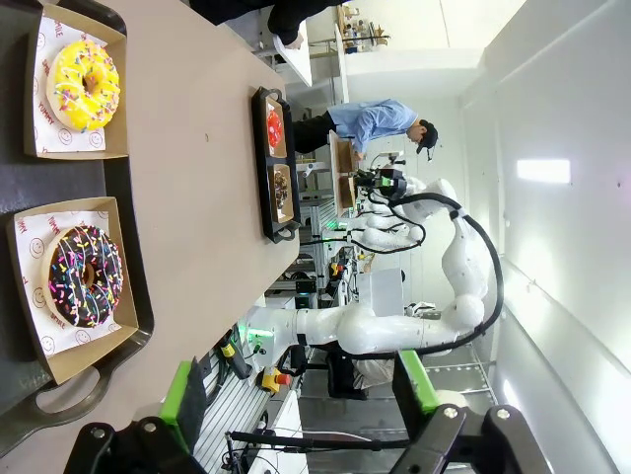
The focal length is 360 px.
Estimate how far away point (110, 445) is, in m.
0.078
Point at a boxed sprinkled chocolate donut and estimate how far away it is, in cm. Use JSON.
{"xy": [66, 244], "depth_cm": 25.4}
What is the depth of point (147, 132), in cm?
43.4
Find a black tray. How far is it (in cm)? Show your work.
Position in the image: (277, 232)
Edges: (269, 90), (282, 239)
Size in the image = √((282 − 269)² + (239 − 90)²) = 150 px
Real size ≈ 39.8 cm
Depth = focal length × real size ÷ size in the image = 360 × 39.8 ÷ 150 = 95.5 cm
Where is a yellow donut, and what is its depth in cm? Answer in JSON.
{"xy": [82, 84], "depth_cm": 26.5}
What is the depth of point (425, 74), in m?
4.187
